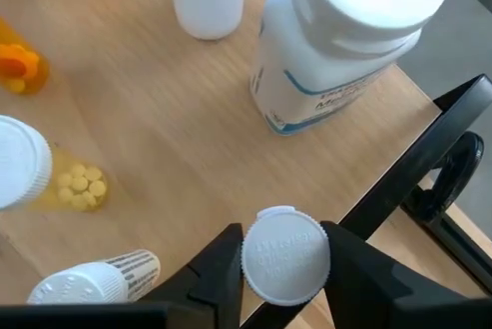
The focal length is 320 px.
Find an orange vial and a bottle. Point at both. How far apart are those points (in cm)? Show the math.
Orange vial: at (2, 171), depth ~ 8.6 cm
Bottle: at (330, 40), depth ~ 8.9 cm
Offset in the image plane ~ 9.6 cm
Depth offset = 8.9 - 8.6 = 0.3 cm
Straight-line distance = sqrt(offset in the image plane**2 + depth offset**2) = sqrt(9.6**2 + 0.3**2) = 9.6 cm
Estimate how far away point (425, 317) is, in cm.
5.0
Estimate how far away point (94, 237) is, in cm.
14.5
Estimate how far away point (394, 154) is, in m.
0.16
